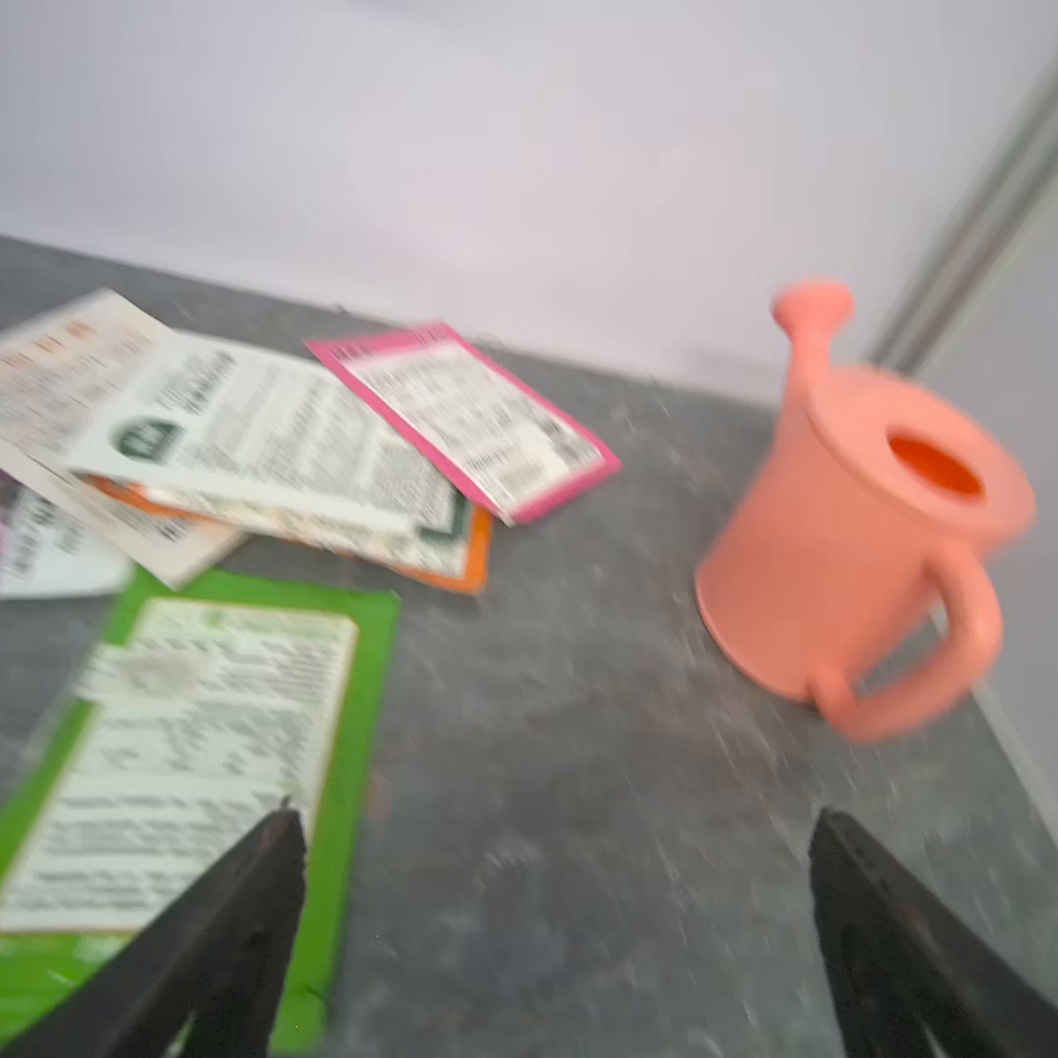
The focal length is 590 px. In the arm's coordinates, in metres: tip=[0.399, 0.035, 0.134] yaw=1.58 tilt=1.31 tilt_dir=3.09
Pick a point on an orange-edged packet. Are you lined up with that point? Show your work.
Orange-edged packet: pixel (473, 572)
Going straight down, the gripper lands at: (460, 1020)
Error right in the image ≈ -0.015 m (as if seen from straight overhead; perspective puts the point's pixel right of the landing spot)
Error up in the image ≈ 0.158 m
Image right, in the arm's axes = (cos(yaw), sin(yaw)) = (cos(1.58), sin(1.58)) = (-0.009, 1.000)
Image up, in the arm's axes = (-sin(yaw), cos(yaw)) = (-1.000, -0.009)
Move = error right · image right + error up · image up = -0.015 · (-0.009, 1.000) + 0.158 · (-1.000, -0.009) = (-0.158, -0.016) m
Target = tip + move = (0.399, 0.035) + (-0.158, -0.016) = (0.241, 0.019) m
Length of the move = √((-0.158)² + (-0.016)²) = 0.159 m
Lined up (within 0.02 m)? 0.159 ≥ 0.02, so no
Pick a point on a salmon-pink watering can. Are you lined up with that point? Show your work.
Salmon-pink watering can: pixel (863, 522)
Going straight down, the gripper lands at: (460, 1020)
Error right in the image ≈ 0.128 m
Error up in the image ≈ 0.135 m
Image right, in the arm's axes = (cos(yaw), sin(yaw)) = (cos(1.58), sin(1.58)) = (-0.009, 1.000)
Image up, in the arm's axes = (-sin(yaw), cos(yaw)) = (-1.000, -0.009)
Move = error right · image right + error up · image up = 0.128 · (-0.009, 1.000) + 0.135 · (-1.000, -0.009) = (-0.136, 0.127) m
Target = tip + move = (0.399, 0.035) + (-0.136, 0.127) = (0.263, 0.162) m
Length of the move = √((-0.136)² + 0.127²) = 0.186 m
Lined up (within 0.02 m)? 0.186 ≥ 0.02, so no
